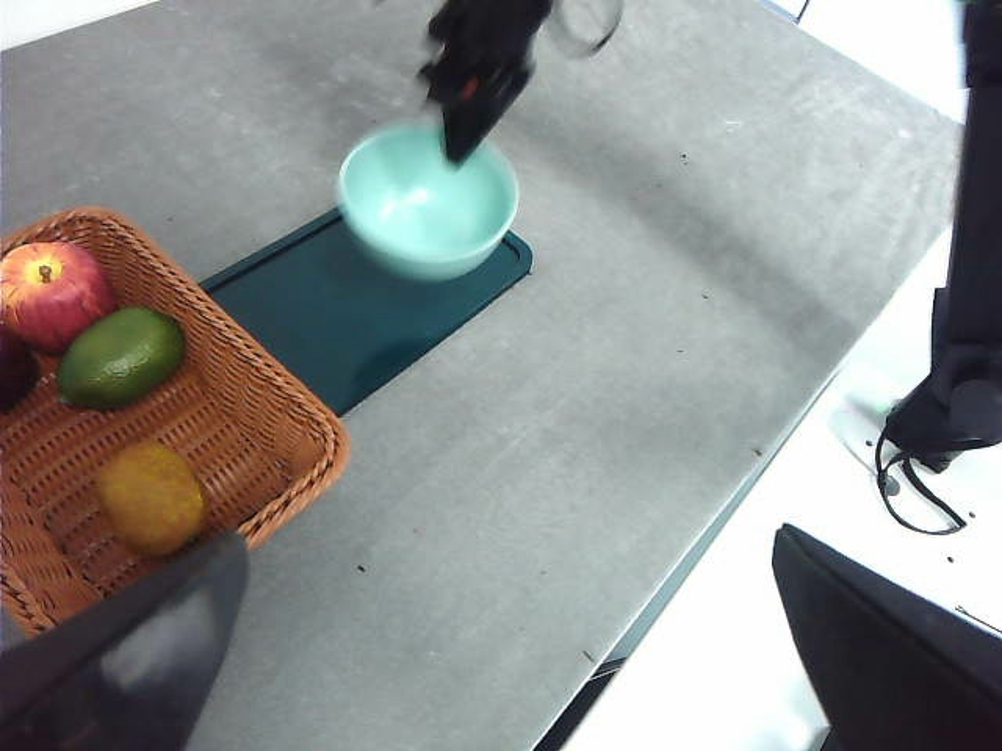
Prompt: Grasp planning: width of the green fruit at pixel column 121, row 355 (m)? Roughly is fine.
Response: 0.06 m

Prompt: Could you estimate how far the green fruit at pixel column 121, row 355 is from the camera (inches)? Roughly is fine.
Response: 18 in

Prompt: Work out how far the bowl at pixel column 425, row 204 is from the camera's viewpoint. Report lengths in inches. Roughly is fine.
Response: 23 in

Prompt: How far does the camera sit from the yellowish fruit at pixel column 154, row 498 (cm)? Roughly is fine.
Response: 42 cm

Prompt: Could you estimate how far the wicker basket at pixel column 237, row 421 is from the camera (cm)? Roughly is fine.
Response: 50 cm

